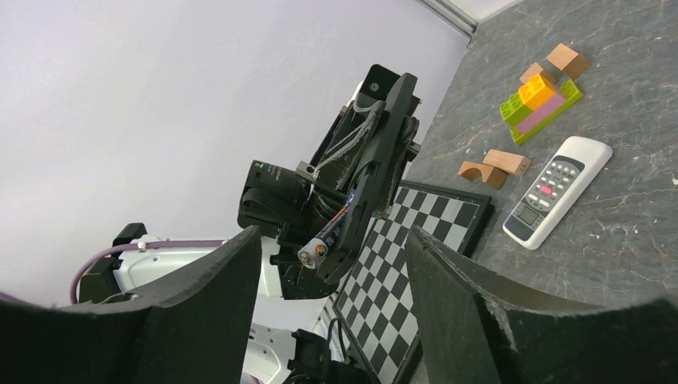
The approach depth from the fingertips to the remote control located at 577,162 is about 17.4 cm.
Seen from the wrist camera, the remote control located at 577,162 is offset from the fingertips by 25.7 cm right.
